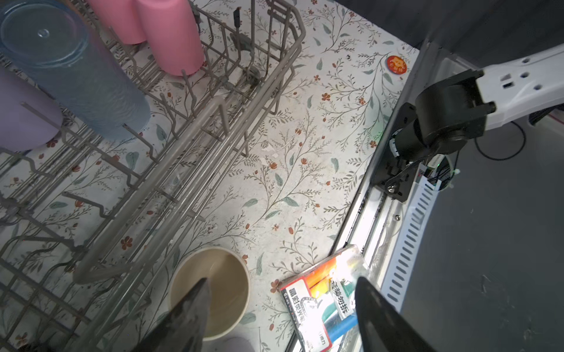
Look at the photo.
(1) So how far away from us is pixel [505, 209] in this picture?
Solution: ~38.3 centimeters
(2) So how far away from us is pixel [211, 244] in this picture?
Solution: ~30.3 centimeters
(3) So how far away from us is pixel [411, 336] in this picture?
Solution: ~6.1 centimeters
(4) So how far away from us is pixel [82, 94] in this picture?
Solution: ~20.7 centimeters
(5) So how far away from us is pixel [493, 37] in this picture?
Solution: ~43.3 centimeters
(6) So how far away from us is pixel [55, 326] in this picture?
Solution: ~24.9 centimeters
